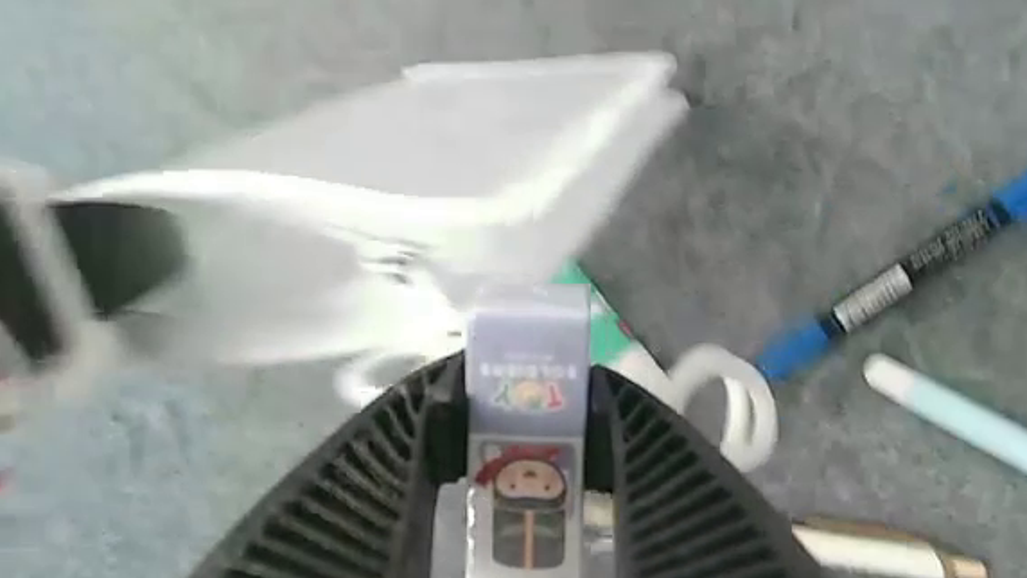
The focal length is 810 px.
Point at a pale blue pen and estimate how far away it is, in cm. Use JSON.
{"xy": [993, 437], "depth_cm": 27.4}
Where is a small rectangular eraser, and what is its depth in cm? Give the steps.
Location: (523, 444)
Edges: (468, 485), (583, 486)
Apparent span = sqrt((583 - 468)^2 + (486 - 485)^2) = 115 px
Real span ≈ 1.8 cm
Depth = focal length * real span / apparent span = 810 * 1.8 / 115 = 12.7 cm
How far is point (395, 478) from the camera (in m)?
0.10
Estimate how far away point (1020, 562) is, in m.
0.27
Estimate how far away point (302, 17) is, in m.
0.42
